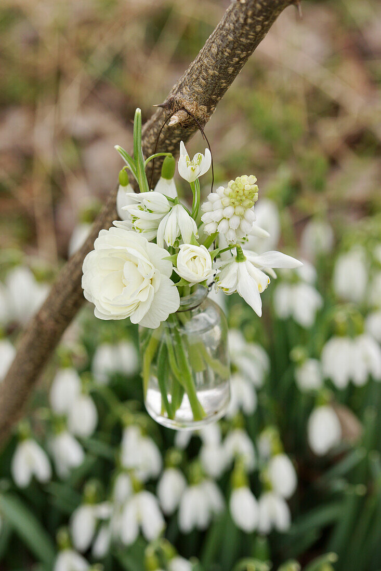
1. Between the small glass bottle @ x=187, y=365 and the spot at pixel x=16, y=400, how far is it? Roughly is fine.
approximately 0.19 m
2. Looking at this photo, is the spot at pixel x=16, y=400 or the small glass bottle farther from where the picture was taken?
the spot at pixel x=16, y=400
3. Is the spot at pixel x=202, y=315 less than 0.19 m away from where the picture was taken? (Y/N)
N
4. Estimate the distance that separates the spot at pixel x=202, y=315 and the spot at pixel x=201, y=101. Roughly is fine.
approximately 0.11 m
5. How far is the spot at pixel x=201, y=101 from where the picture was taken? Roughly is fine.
approximately 0.39 m
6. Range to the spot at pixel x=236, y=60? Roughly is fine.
approximately 0.38 m
